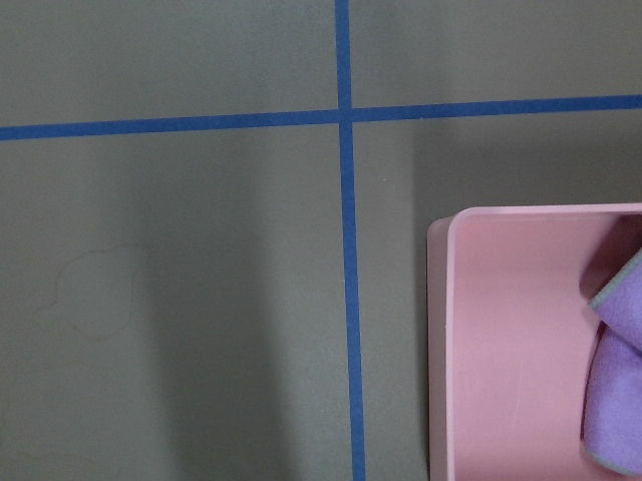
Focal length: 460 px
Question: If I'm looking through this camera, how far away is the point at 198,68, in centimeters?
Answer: Approximately 34 centimeters.

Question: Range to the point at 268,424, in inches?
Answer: Approximately 14 inches.

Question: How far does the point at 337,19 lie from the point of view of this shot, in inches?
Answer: Approximately 13 inches.

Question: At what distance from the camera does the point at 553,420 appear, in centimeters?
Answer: Approximately 35 centimeters.

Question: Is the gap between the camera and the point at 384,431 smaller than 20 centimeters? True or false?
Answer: False.

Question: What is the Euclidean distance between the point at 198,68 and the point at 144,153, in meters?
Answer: Approximately 0.08 meters.

